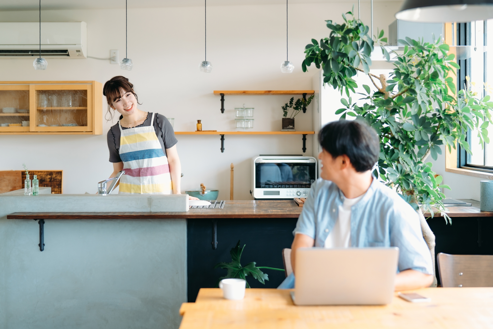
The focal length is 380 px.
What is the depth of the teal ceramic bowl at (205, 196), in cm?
374.2
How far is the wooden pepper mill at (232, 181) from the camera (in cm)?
397.1
